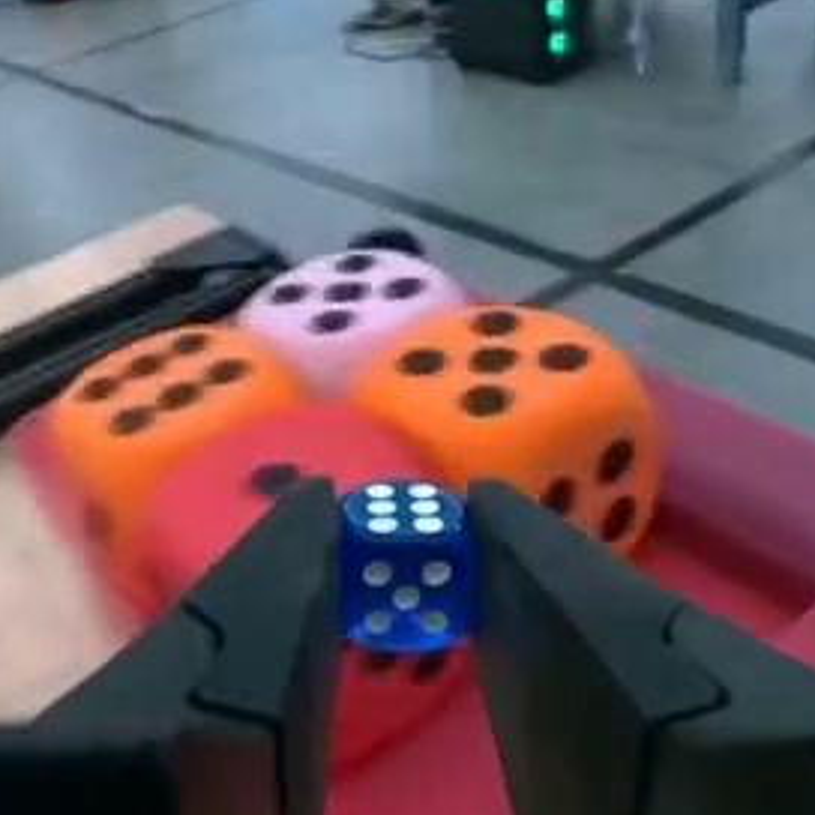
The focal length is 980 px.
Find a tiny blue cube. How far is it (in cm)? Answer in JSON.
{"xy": [408, 567], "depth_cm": 10.2}
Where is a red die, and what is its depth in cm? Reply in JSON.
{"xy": [262, 471], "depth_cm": 29.2}
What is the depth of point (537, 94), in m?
3.257
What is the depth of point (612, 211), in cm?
244.2
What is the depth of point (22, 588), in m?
0.395
